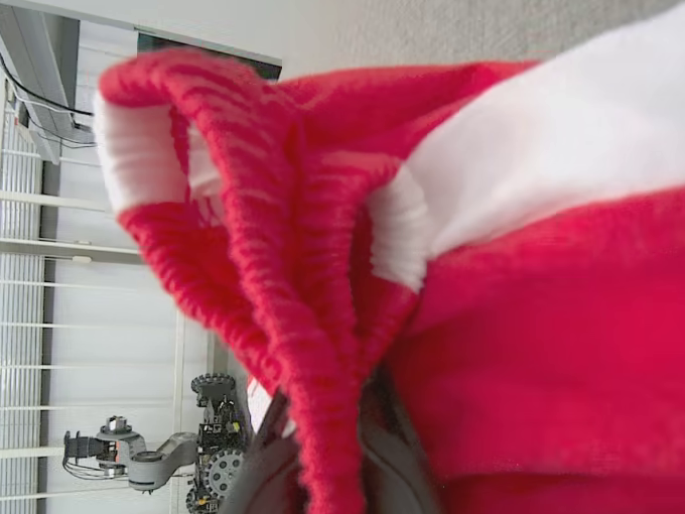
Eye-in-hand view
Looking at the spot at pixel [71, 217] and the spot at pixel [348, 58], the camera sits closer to the spot at pixel [348, 58].
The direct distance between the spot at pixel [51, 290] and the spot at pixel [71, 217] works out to 1ft.
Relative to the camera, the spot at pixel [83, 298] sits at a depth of 7ft.
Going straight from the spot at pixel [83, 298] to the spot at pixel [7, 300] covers 1ft.
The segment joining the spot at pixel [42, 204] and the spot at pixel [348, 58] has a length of 6ft.
